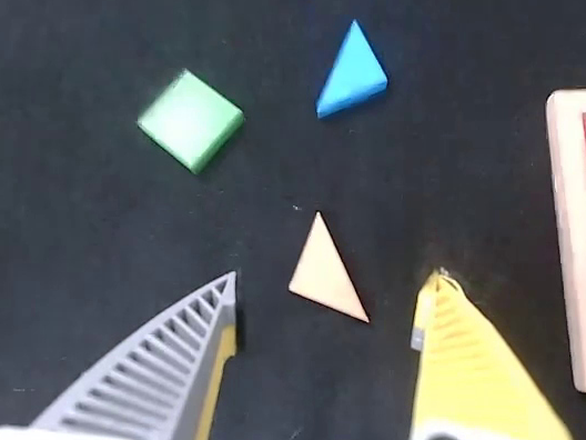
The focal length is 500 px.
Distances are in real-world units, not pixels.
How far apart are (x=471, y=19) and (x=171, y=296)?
0.597 ft

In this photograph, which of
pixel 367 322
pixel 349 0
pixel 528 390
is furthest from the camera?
pixel 349 0

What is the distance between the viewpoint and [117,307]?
219 mm

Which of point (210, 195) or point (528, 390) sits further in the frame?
point (210, 195)

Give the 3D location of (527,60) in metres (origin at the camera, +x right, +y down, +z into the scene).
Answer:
(0.102, -0.070, 0.224)

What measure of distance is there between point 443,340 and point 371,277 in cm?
10.6

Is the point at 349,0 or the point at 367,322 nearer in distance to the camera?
the point at 367,322

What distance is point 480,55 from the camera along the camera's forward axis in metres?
0.227

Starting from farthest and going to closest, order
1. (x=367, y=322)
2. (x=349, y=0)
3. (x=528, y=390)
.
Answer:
1. (x=349, y=0)
2. (x=367, y=322)
3. (x=528, y=390)

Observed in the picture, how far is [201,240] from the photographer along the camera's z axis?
0.221 metres

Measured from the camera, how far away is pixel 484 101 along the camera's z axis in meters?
0.222

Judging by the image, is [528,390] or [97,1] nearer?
[528,390]

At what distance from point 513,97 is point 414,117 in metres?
0.042

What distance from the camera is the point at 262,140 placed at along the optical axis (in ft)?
0.749

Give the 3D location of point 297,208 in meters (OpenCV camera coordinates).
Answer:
(0.002, -0.005, 0.220)

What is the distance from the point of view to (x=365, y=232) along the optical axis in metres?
0.215

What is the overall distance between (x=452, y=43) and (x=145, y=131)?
14.6 cm

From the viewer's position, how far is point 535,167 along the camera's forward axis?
215 millimetres

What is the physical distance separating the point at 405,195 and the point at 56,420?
0.168 meters

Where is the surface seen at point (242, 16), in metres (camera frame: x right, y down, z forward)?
(-0.025, -0.101, 0.247)

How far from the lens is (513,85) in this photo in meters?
0.223

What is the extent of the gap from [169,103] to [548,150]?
165 mm

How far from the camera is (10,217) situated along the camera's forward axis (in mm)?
234
